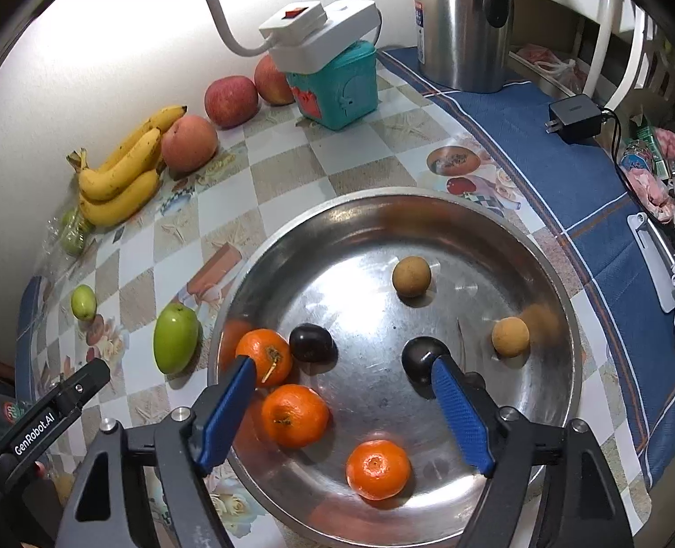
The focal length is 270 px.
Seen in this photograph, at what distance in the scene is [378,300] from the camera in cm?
18.6

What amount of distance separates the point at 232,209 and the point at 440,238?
0.618 ft

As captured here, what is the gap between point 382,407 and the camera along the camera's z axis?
158 millimetres

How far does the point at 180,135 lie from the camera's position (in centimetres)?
24.6

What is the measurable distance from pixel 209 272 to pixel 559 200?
1.082 ft

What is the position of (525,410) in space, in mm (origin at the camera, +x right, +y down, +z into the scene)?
(123, 88, 131)

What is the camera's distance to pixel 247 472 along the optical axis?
0.126 metres

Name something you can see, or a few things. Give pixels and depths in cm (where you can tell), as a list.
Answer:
- steel bowl (513, 230): 15.1 cm
- steel kettle (464, 30)
- black charger (575, 117)
- teal box (339, 92): 22.1 cm
- white power strip (321, 30)

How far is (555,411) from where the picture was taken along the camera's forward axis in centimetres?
11.0

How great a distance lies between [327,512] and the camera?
4.70 inches

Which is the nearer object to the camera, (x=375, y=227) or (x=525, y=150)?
(x=375, y=227)

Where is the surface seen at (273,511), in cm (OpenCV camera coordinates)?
(-3.9, 13.9, 11.2)

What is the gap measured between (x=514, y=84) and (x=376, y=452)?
473 mm

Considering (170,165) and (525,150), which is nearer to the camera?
(525,150)

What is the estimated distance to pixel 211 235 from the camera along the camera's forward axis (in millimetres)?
239

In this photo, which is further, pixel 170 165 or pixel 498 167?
pixel 170 165

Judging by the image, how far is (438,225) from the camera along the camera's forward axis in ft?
0.592

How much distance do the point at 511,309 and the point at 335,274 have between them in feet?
0.425
